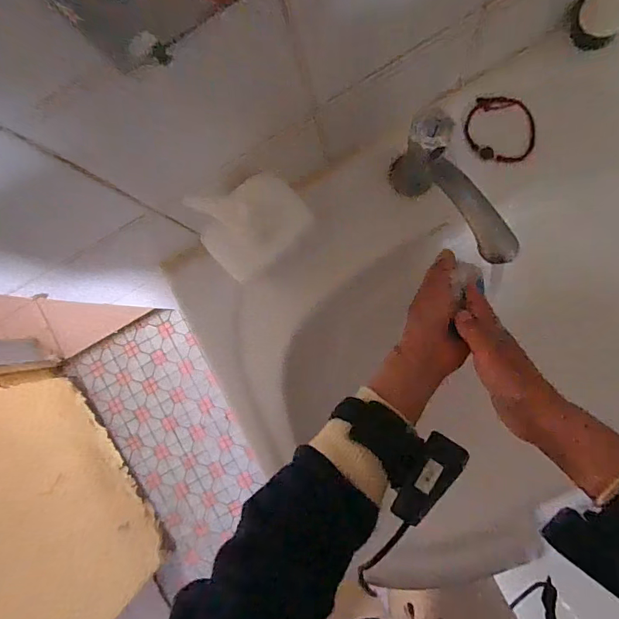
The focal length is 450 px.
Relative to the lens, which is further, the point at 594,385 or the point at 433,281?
the point at 594,385

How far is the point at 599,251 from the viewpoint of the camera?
48.8 cm

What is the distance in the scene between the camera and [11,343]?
1323mm

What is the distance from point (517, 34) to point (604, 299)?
0.290 metres

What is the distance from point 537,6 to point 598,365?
370 mm

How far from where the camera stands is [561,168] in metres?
0.485

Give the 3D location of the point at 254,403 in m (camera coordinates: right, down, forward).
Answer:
(-0.057, 0.098, 0.464)

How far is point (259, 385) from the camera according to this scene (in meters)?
0.468

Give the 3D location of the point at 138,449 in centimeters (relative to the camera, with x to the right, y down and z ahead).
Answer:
(-48.7, 39.8, 127.8)

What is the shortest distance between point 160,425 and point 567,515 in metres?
1.156

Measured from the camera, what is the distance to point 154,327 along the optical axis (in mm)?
1300

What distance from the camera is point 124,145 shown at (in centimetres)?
39.7

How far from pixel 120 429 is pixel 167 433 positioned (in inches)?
5.45

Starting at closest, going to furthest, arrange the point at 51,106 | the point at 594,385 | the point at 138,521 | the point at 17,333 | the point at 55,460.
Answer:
the point at 51,106 → the point at 594,385 → the point at 55,460 → the point at 138,521 → the point at 17,333

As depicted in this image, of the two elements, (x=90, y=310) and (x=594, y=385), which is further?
(x=90, y=310)

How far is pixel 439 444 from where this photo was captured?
349mm

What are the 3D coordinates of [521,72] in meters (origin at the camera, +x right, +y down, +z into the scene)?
(0.216, -0.241, 0.456)

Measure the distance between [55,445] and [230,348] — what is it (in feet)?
2.979

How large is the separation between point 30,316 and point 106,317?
0.213m

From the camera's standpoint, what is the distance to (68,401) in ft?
3.972

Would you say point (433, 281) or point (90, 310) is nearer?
point (433, 281)

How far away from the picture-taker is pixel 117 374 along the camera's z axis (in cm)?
129.9

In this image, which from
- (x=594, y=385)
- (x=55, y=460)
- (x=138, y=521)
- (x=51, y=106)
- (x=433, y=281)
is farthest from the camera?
(x=138, y=521)
